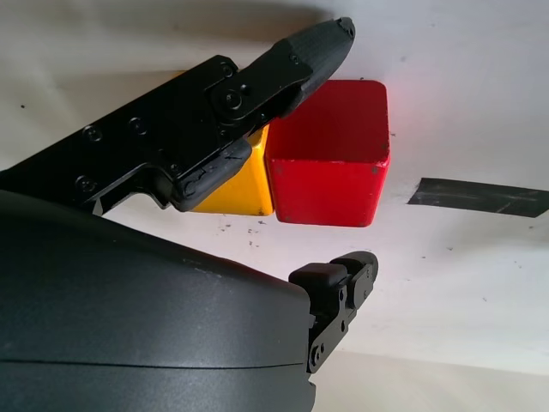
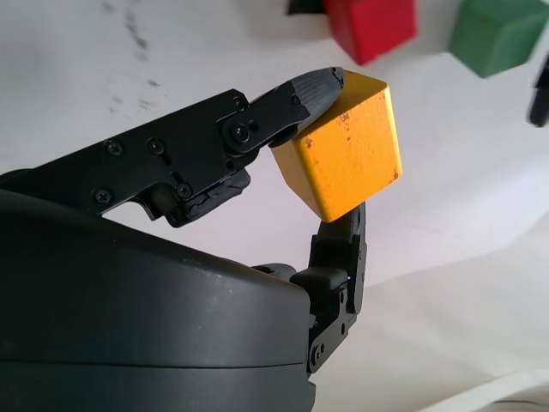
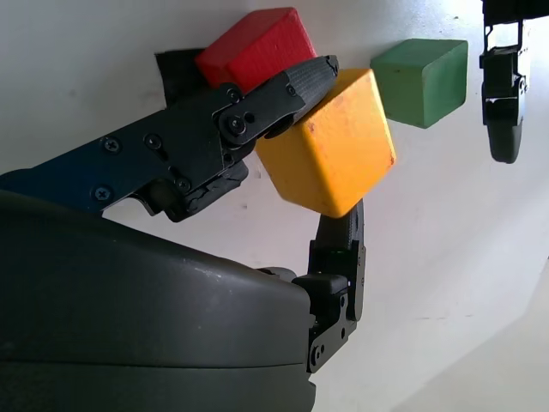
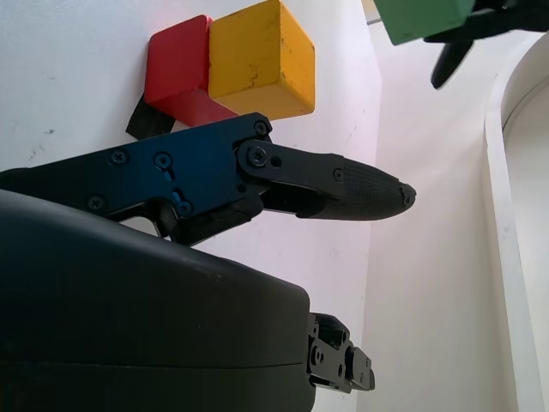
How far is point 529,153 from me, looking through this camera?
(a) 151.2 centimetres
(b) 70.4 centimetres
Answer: (b) 70.4 centimetres
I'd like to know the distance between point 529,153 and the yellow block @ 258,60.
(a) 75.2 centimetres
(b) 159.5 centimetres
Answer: (a) 75.2 centimetres
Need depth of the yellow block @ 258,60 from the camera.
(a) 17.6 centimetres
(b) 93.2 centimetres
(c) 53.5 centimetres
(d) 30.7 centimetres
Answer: (a) 17.6 centimetres
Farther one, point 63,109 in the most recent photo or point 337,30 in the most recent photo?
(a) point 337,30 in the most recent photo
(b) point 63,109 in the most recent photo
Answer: (a) point 337,30 in the most recent photo
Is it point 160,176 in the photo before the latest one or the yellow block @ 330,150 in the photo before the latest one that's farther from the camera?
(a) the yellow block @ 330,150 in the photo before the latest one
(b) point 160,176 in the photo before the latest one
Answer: (a) the yellow block @ 330,150 in the photo before the latest one
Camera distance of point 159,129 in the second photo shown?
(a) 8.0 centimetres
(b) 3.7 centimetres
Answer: (a) 8.0 centimetres
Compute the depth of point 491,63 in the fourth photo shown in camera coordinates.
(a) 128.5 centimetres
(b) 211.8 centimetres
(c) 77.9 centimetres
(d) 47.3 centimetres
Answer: (c) 77.9 centimetres
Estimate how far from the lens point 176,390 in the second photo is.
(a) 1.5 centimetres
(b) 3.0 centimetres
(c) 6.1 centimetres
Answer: (c) 6.1 centimetres
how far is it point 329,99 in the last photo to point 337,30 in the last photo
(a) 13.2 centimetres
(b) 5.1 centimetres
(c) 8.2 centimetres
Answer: (a) 13.2 centimetres
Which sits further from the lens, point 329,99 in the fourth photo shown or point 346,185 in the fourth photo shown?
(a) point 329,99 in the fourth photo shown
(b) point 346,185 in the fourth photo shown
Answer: (a) point 329,99 in the fourth photo shown
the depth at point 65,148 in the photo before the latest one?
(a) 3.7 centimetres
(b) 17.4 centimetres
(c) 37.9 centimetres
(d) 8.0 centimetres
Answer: (b) 17.4 centimetres
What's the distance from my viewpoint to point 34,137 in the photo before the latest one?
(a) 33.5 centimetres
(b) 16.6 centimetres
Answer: (b) 16.6 centimetres
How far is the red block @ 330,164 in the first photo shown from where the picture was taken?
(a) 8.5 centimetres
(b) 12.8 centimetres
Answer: (b) 12.8 centimetres
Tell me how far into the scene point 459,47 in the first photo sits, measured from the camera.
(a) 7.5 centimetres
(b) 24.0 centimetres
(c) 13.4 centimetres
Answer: (c) 13.4 centimetres
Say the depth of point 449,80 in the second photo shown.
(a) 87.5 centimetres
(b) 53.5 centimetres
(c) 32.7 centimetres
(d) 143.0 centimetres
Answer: (c) 32.7 centimetres
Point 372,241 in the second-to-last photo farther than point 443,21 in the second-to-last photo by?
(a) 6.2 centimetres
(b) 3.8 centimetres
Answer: (a) 6.2 centimetres
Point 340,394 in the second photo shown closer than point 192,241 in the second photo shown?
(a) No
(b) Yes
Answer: (a) No
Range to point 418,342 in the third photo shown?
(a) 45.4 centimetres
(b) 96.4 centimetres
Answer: (a) 45.4 centimetres
